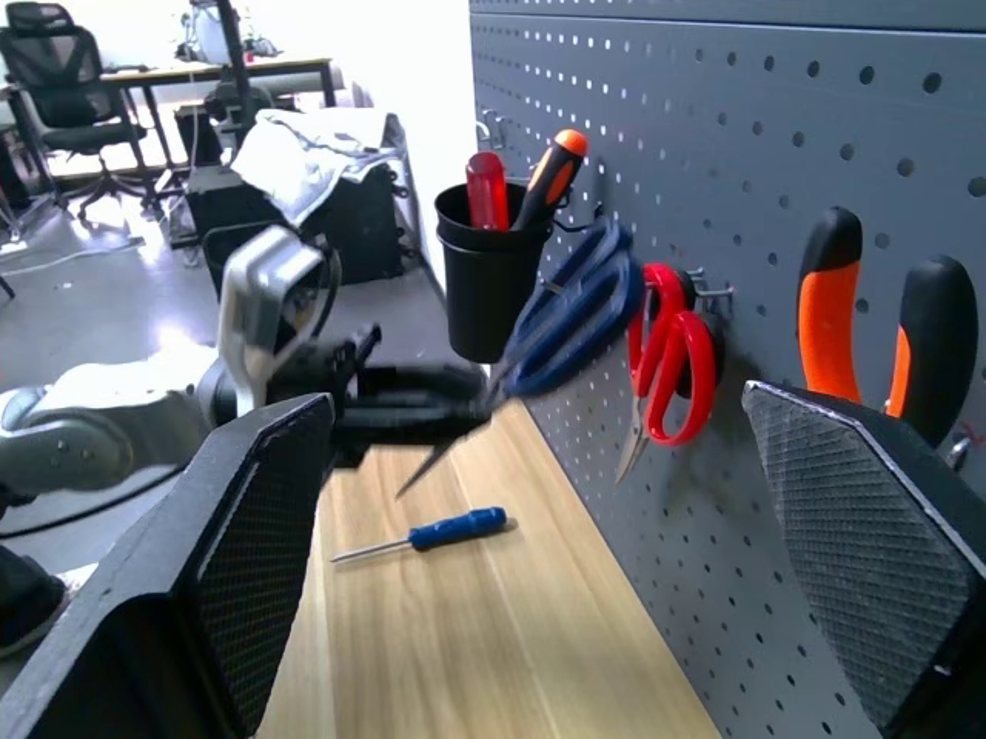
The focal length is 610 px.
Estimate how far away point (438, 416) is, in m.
0.33
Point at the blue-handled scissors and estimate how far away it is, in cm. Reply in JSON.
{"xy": [576, 311], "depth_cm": 25.8}
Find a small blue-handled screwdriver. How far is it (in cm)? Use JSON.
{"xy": [481, 522], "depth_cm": 52.5}
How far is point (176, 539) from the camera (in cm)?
6.2
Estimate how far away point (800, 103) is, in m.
0.23
